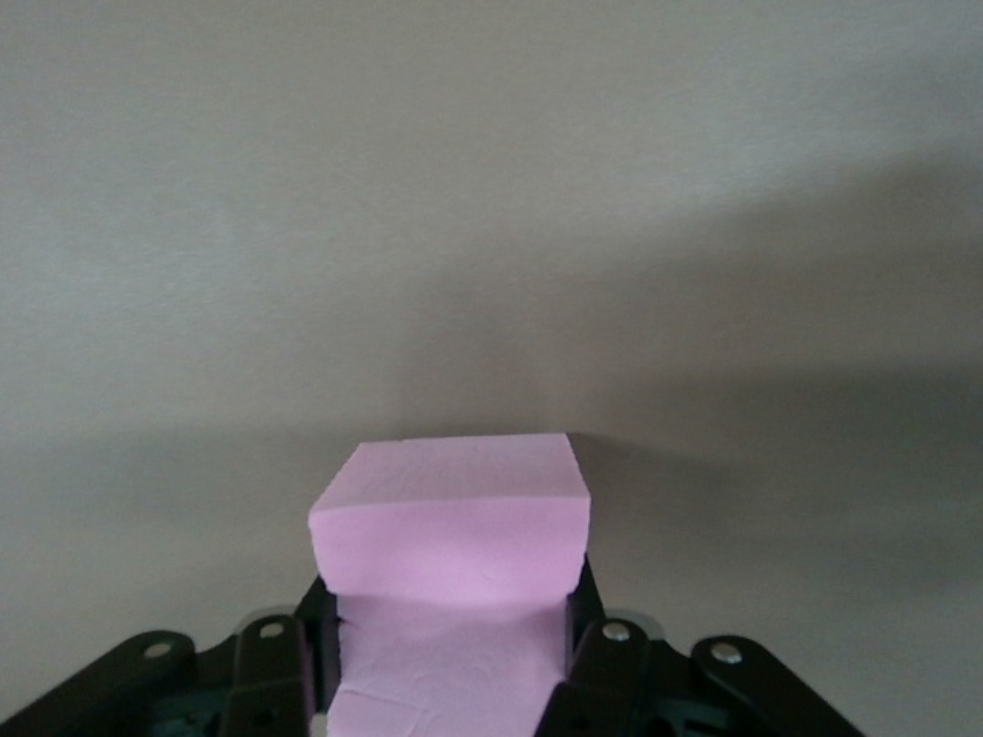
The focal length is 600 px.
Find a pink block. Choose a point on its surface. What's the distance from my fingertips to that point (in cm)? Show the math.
Where the fingertips would meet: at (459, 600), depth ≈ 16.4 cm
Pink block: at (452, 538), depth ≈ 13.3 cm
Forward = object depth - fingertip depth = 13.3 - 16.4 = -3.1 cm
Right of the fingertips ≈ 0.0 cm
Down from the fingertips ≈ -2.6 cm
Distance = √(forward² + right² + down²) = √((-3.1)² + 0.0² + (-2.6)²) = 4.0 cm
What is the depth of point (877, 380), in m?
0.179
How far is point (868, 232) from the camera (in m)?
0.174
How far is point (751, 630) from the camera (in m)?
0.190
